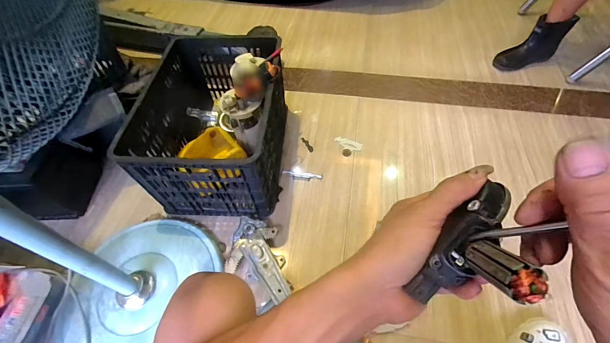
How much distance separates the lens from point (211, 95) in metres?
1.026

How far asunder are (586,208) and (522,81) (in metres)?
1.209

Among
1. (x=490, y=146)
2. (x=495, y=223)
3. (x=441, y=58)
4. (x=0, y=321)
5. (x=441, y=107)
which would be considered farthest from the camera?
(x=441, y=58)

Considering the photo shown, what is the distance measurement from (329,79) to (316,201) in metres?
0.536

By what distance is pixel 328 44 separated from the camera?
4.185ft

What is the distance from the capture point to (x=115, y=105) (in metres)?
0.768

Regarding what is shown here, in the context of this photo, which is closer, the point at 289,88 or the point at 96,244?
the point at 96,244

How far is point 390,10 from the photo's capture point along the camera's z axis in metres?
1.388

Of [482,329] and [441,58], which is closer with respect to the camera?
[482,329]

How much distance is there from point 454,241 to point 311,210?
0.640 metres

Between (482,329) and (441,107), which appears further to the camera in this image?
(441,107)

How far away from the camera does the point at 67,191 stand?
2.605 feet

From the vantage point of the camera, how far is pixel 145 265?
2.290 feet

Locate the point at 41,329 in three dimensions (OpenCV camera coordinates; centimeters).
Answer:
(-57.1, 34.2, 61.7)

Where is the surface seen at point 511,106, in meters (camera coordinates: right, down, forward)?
(0.742, -0.234, 1.022)

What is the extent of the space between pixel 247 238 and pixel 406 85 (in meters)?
0.798

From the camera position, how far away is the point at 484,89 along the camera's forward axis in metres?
1.075

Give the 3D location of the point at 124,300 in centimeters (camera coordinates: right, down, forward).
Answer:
(-42.0, 30.0, 66.2)

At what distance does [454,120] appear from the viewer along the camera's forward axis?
989 millimetres

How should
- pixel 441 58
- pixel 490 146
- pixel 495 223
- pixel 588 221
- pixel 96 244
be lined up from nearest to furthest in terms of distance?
pixel 588 221, pixel 495 223, pixel 96 244, pixel 490 146, pixel 441 58

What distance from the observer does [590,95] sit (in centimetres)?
96.6

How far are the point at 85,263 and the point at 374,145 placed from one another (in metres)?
0.806

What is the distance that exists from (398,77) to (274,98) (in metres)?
0.518
